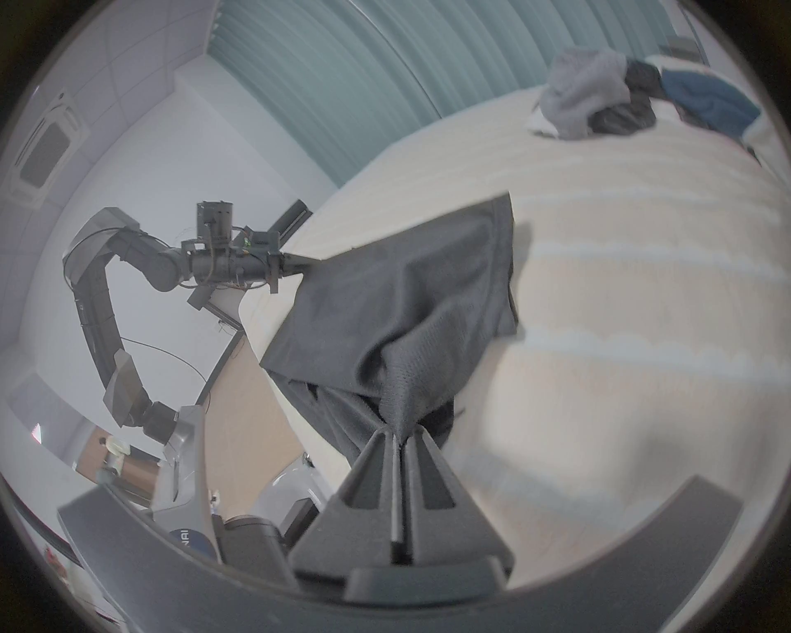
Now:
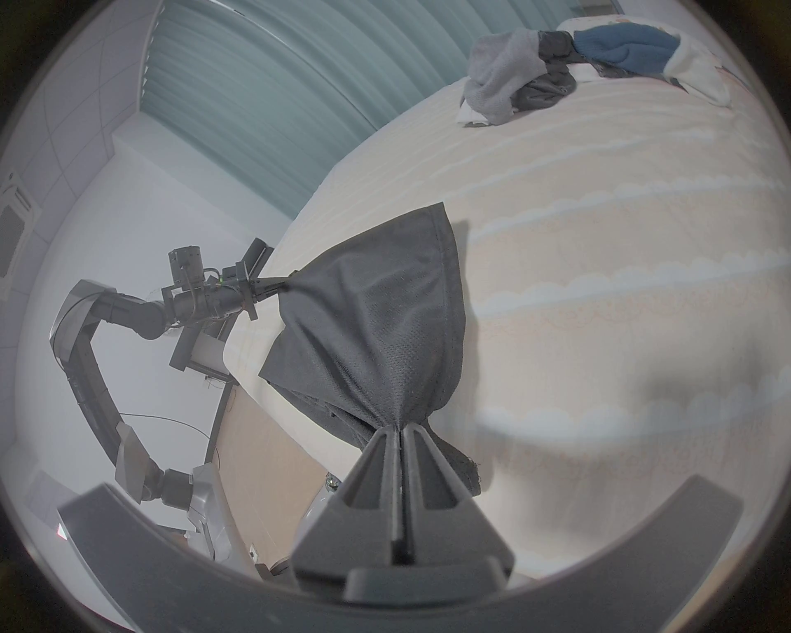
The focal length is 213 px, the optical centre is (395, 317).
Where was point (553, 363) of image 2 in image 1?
[566, 422]
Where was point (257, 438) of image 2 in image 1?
[253, 390]
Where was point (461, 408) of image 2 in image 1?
[455, 438]
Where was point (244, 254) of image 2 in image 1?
[281, 216]
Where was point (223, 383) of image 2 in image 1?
[234, 331]
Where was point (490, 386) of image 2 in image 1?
[492, 425]
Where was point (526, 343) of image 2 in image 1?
[544, 391]
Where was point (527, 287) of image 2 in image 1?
[563, 328]
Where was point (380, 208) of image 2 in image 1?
[426, 197]
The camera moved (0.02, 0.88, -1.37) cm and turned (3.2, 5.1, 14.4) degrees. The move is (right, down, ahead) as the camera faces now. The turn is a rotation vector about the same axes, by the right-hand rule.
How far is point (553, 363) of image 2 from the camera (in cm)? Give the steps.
Match in image 1: (566, 422)
Lens distortion: too large to triangulate
Depth by eye ≈ 9.7 cm
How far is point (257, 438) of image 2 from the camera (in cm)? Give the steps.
Match in image 1: (253, 390)
Lens distortion: too large to triangulate
Depth by eye ≈ 133.6 cm
